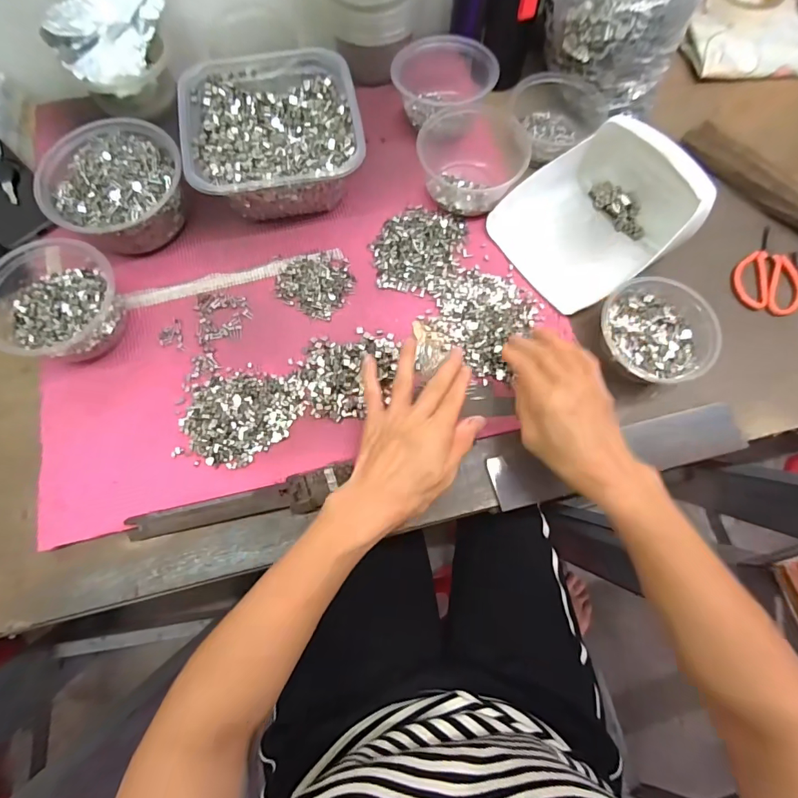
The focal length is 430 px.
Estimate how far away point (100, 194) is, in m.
0.416
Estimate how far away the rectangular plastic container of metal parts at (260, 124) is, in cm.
46.6
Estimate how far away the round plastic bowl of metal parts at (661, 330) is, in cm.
42.0
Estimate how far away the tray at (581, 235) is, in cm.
44.3
